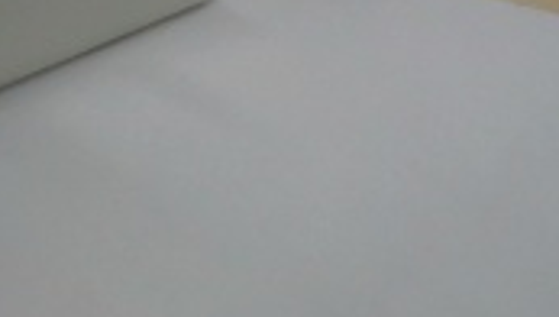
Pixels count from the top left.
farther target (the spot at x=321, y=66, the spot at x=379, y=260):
the spot at x=321, y=66
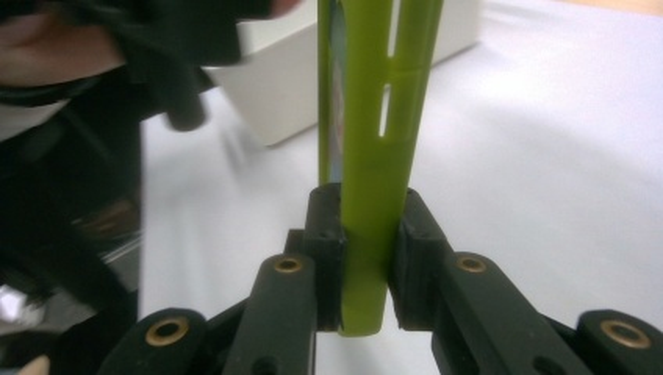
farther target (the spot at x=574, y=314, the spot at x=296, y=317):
the spot at x=574, y=314
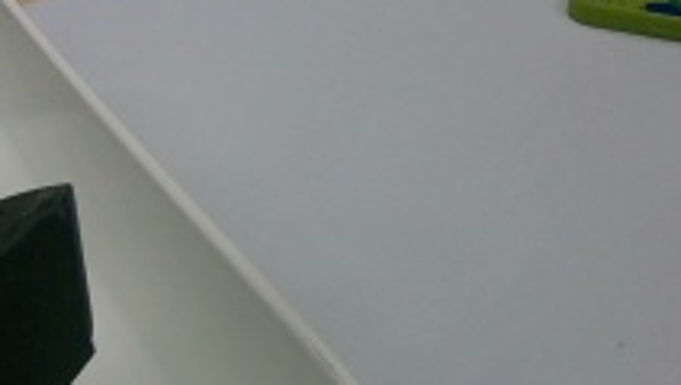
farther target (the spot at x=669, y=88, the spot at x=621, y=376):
the spot at x=669, y=88
